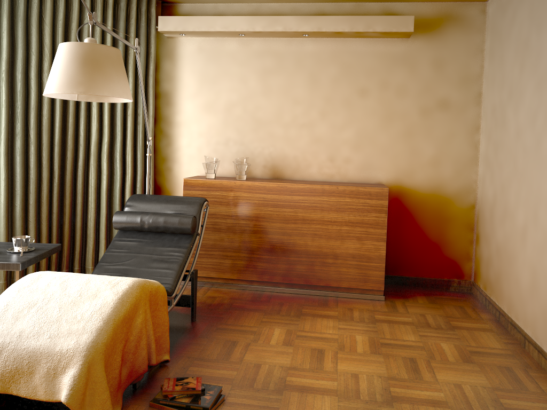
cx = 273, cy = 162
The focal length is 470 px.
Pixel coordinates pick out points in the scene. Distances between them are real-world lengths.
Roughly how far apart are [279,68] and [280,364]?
2.56 m

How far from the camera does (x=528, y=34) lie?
121 inches

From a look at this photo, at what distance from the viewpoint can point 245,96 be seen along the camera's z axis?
4.29 metres

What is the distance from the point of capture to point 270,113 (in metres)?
4.26

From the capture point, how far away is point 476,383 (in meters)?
2.45

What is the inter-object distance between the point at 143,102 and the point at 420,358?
2.52m

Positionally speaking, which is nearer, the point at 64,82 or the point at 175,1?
the point at 64,82

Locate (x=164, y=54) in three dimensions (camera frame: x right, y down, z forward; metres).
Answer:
(-1.01, -1.01, 4.38)

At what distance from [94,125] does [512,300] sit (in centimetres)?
341

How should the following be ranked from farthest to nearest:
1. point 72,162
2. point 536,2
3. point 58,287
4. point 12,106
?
point 72,162, point 12,106, point 536,2, point 58,287

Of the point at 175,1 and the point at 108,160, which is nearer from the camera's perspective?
the point at 108,160

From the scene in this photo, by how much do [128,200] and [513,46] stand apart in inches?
116

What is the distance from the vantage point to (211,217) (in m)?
3.91

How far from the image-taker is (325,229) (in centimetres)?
378

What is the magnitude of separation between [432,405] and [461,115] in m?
2.54

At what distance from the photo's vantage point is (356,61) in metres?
4.14

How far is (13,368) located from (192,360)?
3.20 feet

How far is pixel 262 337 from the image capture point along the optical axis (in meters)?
2.94

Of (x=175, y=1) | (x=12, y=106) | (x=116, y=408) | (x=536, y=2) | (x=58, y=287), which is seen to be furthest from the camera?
(x=175, y=1)

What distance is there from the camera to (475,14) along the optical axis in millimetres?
3992

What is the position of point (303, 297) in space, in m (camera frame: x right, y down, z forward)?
(0.24, 1.07, 3.74)

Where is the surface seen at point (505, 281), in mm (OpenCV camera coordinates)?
(1622, 833, 3297)

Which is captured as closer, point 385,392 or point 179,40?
point 385,392
